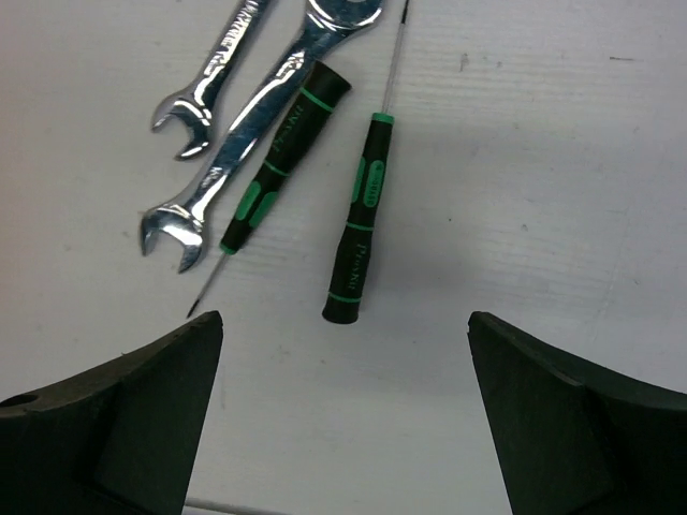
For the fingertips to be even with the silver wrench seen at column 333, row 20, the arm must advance 11.1 cm.
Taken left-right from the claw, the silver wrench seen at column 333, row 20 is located 0.4 cm left.
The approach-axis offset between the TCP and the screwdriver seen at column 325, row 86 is 8.7 cm.
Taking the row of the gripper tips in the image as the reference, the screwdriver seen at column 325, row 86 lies above it.
